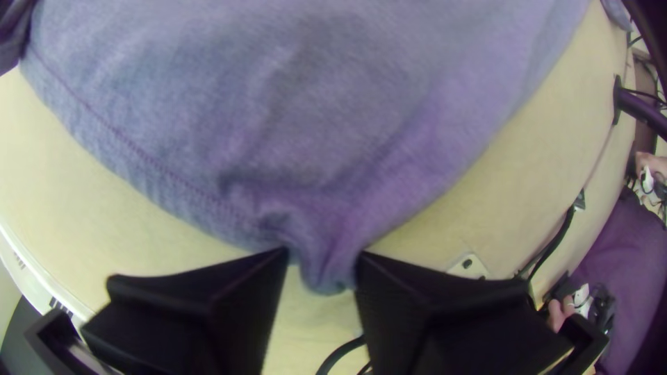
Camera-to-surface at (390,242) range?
approx. 12.3 centimeters

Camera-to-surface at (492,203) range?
approx. 11.8 centimeters

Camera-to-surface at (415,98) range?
approx. 8.5 centimeters

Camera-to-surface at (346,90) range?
approx. 8.2 centimeters

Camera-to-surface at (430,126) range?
approx. 9.1 centimeters

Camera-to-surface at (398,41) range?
approx. 7.2 centimeters

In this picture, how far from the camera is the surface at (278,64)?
approx. 7.3 centimeters

